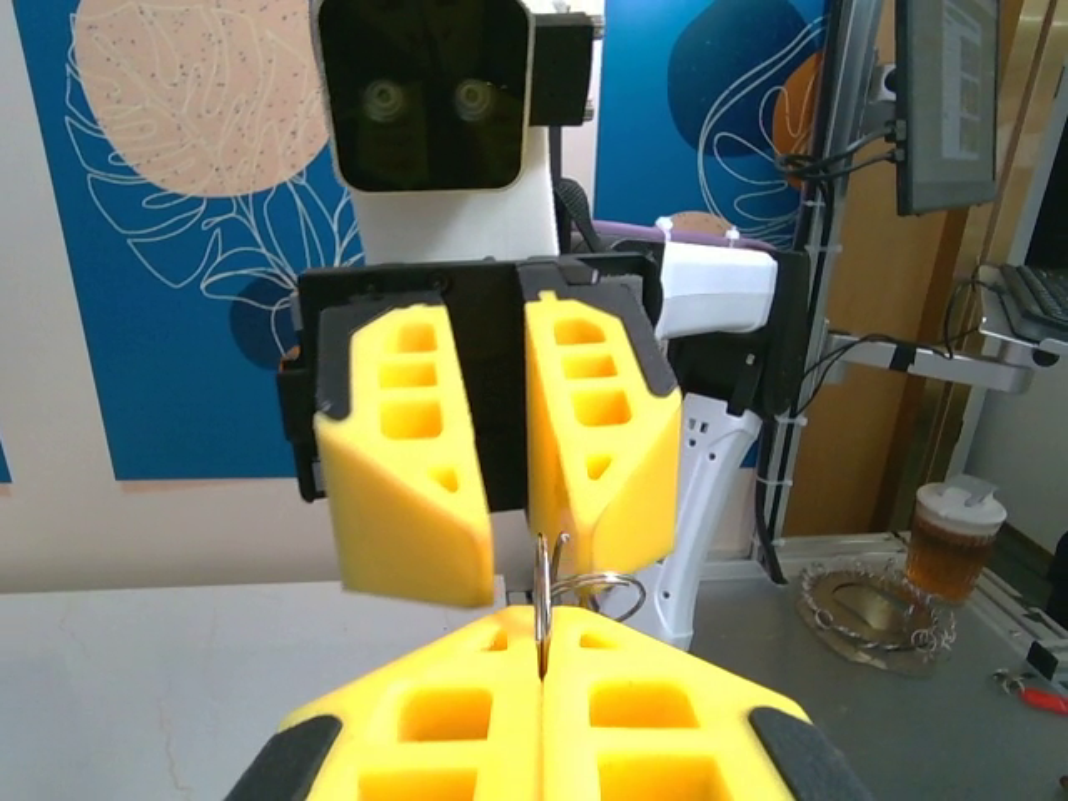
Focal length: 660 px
From one end to the other, the cup @ [958, 516] is roughly six inches.
The range from the camera to the cup @ [958, 516] is twenty-nine inches.
